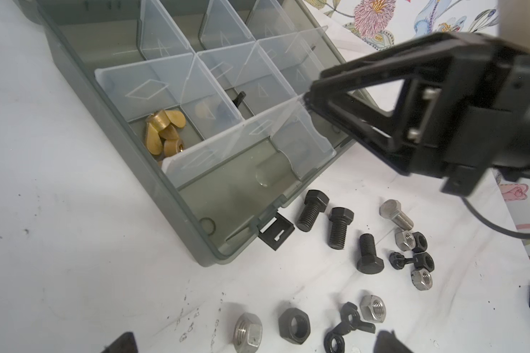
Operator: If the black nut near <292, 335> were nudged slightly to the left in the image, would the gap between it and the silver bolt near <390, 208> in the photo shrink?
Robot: no
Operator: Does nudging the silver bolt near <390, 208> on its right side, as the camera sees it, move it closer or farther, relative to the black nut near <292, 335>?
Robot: closer
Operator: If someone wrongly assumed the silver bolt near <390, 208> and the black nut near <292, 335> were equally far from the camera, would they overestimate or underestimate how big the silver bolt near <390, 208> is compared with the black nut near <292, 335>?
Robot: underestimate
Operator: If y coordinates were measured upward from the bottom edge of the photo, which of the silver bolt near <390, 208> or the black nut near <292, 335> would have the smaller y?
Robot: the black nut
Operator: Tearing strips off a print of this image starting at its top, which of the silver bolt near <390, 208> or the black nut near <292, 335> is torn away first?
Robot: the silver bolt
